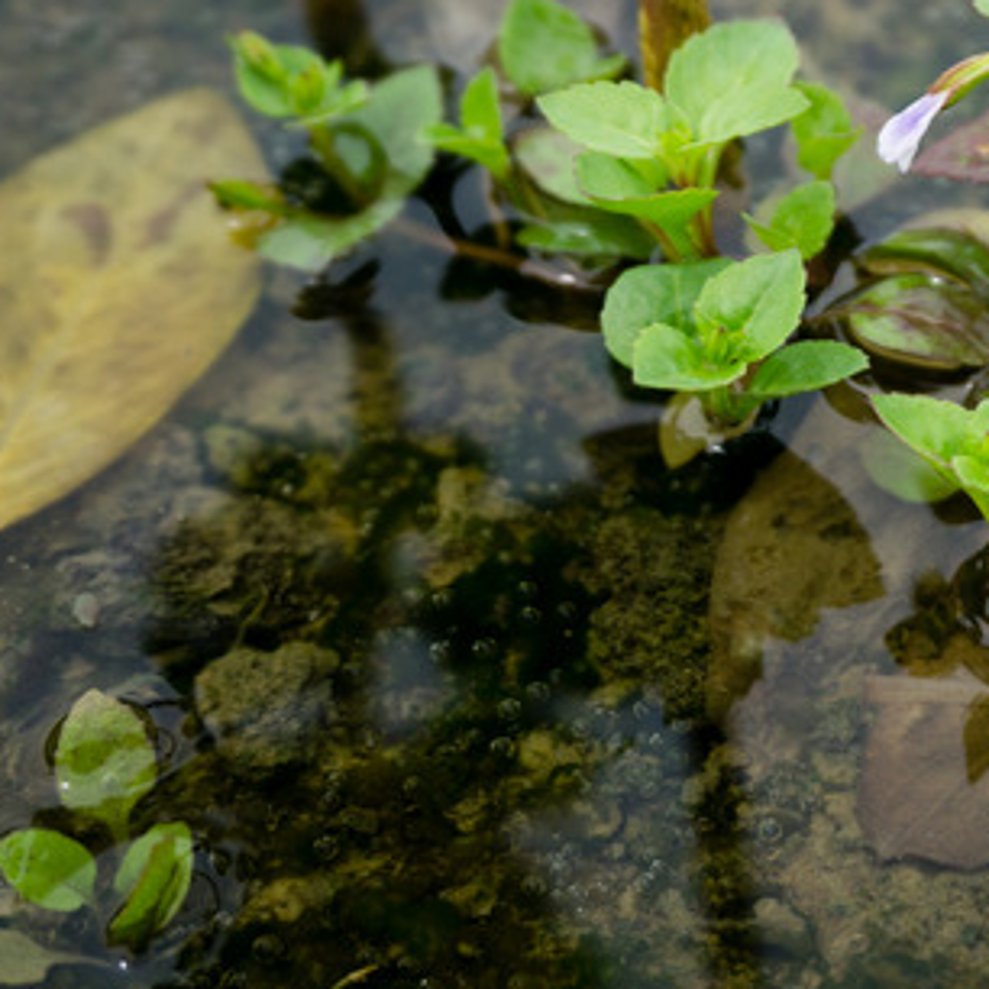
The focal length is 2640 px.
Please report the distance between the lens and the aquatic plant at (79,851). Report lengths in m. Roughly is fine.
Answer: 0.24 meters
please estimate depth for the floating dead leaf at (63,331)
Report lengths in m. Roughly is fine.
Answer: 0.28 meters
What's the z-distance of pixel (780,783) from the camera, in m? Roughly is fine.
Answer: 0.24 meters
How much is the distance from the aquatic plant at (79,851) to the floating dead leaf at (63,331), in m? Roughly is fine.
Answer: 0.07 meters
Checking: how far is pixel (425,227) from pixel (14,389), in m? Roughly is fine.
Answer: 0.05 meters
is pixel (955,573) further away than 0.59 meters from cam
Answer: No
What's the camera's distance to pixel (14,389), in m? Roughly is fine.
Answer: 0.28 meters
